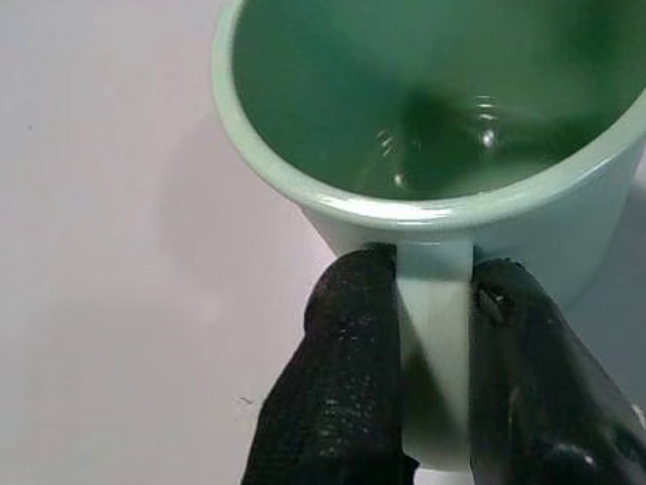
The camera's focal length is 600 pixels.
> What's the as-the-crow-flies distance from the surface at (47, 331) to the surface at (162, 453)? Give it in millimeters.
73 millimeters
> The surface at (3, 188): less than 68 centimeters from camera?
Yes.
